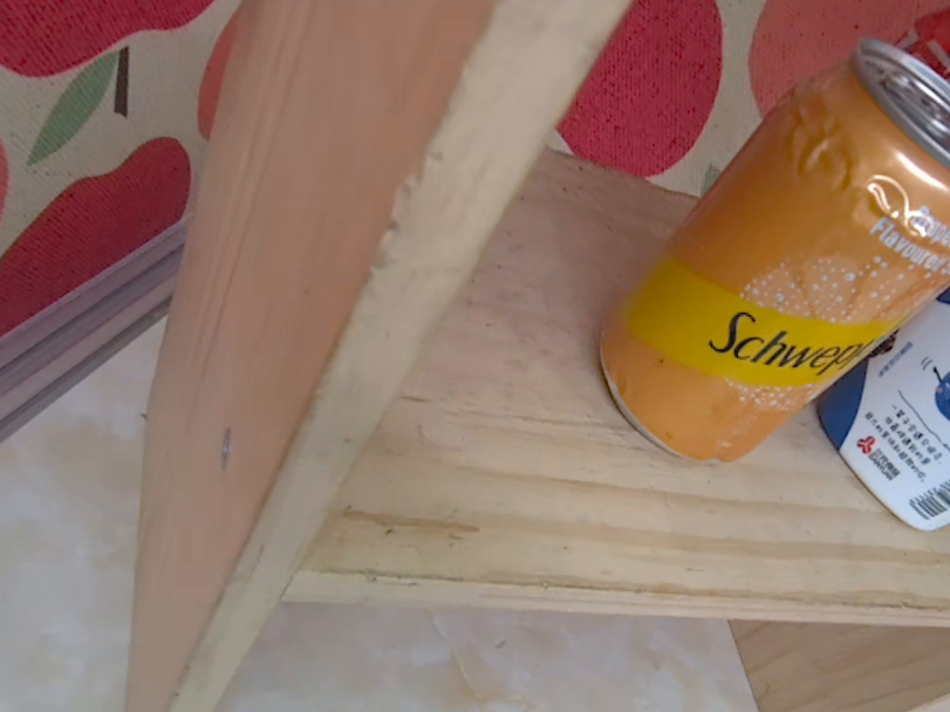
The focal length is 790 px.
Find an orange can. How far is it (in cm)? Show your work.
Pixel: (847, 216)
Opposite edges: (724, 171), (873, 347)
Size in pixels = √((873 - 724)² + (347 - 171)²) = 231 px
Real size ≈ 6.2 cm
Depth = focal length · real size / size in pixels = 790 · 6.2 / 231 = 21.2 cm
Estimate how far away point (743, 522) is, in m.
0.266
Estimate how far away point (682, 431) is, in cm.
25.0
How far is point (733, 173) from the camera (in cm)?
22.4
